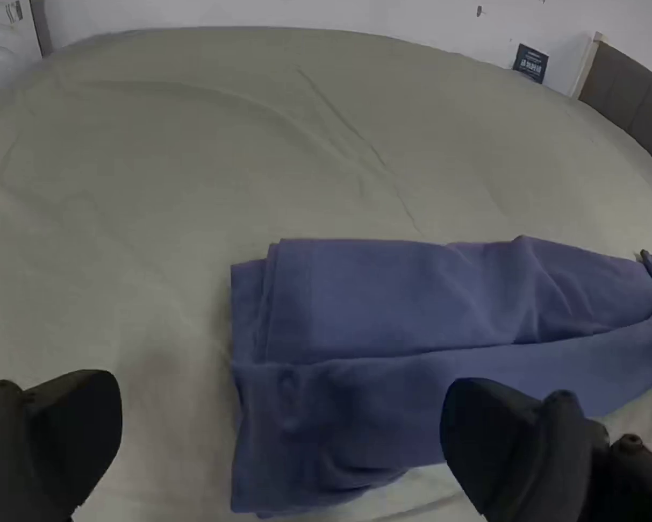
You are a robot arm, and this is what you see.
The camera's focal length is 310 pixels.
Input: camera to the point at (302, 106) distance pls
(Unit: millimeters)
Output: 330mm
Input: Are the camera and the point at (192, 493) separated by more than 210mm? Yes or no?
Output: No
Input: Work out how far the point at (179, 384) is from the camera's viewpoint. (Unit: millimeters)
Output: 140mm
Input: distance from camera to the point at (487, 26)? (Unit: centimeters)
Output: 79.2cm
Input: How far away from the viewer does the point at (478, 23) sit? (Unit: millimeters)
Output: 785mm
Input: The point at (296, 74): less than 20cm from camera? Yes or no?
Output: No
